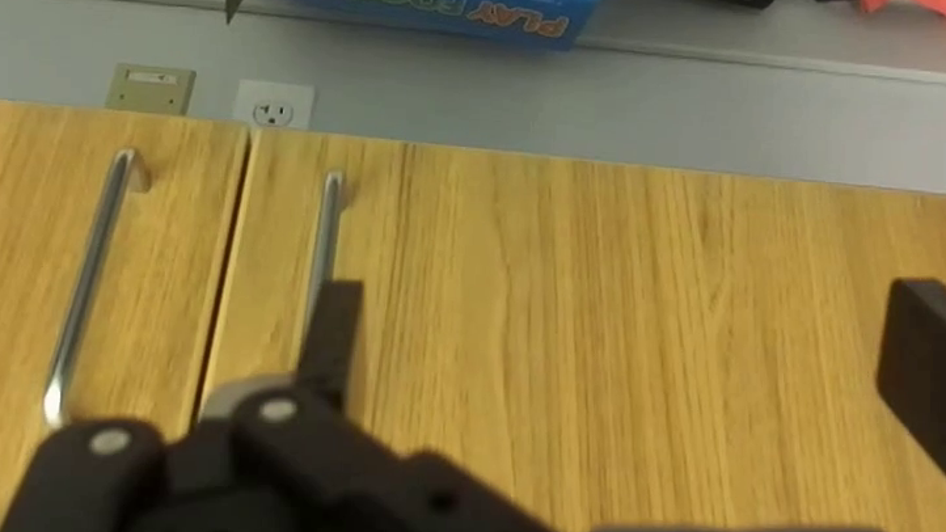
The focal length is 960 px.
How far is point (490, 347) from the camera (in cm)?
34.9
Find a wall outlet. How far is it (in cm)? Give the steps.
Location: (273, 105)
Opposite edges: (237, 101), (312, 108)
Apparent size = sqrt((312 - 237)^2 + (108 - 101)^2) = 75 px
Actual size: about 6.6 cm
Depth = focal length * actual size / apparent size = 960 * 6.6 / 75 = 84.5 cm
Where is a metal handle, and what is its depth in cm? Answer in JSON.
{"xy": [127, 177], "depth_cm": 36.1}
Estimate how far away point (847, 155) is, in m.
0.868
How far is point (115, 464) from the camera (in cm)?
10.4
